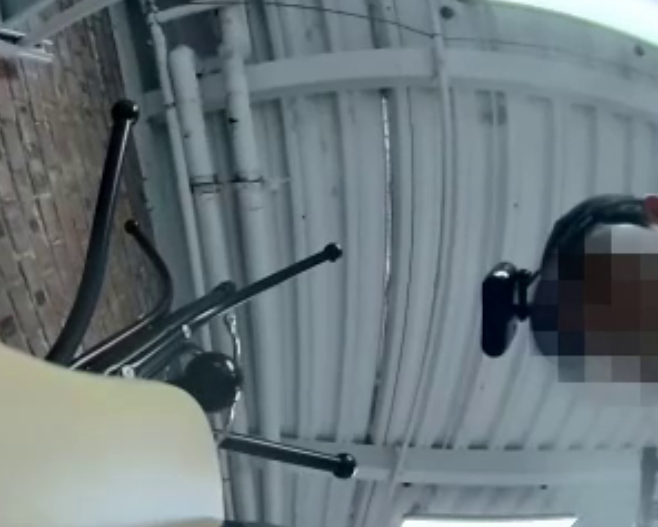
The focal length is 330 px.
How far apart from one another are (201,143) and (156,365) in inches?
42.75

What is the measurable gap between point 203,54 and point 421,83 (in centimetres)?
85.8

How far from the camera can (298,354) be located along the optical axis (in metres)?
1.83

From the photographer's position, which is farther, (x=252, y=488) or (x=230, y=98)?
(x=252, y=488)

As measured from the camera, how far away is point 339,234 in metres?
1.69

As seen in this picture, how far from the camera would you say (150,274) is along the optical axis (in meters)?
1.19

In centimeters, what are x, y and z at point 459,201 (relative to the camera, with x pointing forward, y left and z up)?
(165.5, -58.9, 28.7)

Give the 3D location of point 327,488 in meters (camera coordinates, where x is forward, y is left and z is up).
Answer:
(2.109, -0.102, -1.542)

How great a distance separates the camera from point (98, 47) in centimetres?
95.2

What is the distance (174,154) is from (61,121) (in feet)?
1.41

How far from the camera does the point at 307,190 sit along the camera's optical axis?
5.341ft

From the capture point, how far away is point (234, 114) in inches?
44.39

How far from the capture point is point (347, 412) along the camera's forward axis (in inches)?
76.21

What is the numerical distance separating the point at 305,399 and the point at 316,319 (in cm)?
51.9

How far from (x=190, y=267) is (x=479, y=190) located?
1337mm

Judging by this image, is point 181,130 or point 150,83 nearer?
point 181,130

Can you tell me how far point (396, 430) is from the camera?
76.57 inches

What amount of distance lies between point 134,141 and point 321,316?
1.20m

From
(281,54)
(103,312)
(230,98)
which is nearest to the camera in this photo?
(103,312)

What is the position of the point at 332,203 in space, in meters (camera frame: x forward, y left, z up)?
(1.656, -0.019, 0.276)

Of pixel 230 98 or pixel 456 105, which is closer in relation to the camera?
pixel 230 98

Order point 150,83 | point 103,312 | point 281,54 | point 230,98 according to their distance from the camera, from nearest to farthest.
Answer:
point 103,312
point 230,98
point 150,83
point 281,54

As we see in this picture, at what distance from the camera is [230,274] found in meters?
1.30
